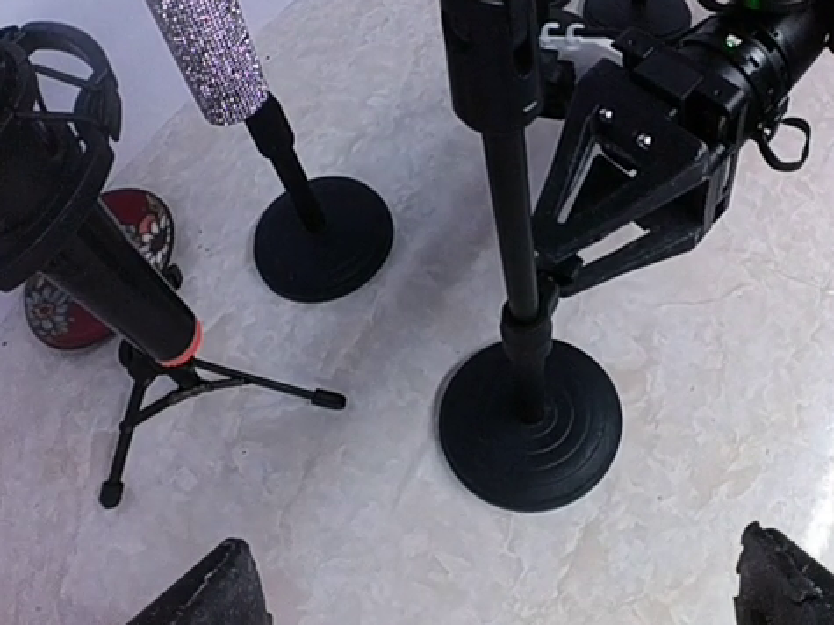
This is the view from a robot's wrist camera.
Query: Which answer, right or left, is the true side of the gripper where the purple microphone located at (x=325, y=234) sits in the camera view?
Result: left
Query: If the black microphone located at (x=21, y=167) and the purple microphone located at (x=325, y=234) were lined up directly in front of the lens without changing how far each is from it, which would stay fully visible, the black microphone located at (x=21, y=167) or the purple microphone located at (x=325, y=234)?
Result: the black microphone
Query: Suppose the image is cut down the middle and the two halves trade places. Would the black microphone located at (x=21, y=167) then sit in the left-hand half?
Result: no
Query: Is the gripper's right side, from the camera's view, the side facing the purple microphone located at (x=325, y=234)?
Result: no
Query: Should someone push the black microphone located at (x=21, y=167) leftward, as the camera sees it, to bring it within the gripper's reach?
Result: no
